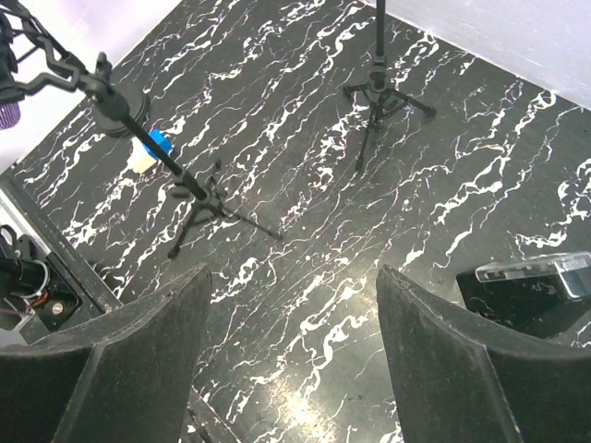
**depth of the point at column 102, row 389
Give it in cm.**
6.6 centimeters

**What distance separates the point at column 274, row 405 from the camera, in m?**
0.504 meters

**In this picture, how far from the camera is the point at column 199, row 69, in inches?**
28.4 inches

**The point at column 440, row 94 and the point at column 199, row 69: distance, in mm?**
462 millimeters

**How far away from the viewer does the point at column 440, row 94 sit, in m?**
0.600 meters

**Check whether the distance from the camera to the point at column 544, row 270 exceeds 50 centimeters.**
No

